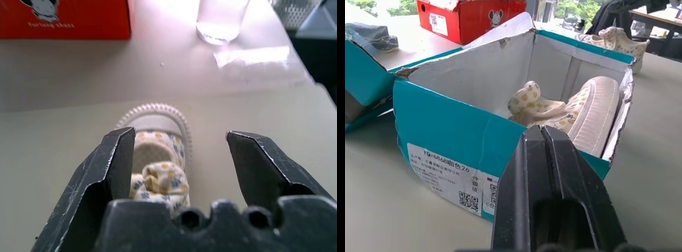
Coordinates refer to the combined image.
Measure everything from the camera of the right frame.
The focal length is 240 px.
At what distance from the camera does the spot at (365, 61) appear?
15.7 cm
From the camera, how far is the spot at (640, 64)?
48.6 cm
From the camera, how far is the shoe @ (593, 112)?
18.0 cm
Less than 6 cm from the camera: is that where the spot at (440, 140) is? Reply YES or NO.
NO
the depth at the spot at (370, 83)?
16.6 cm
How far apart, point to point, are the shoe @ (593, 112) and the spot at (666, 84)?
38.7 cm
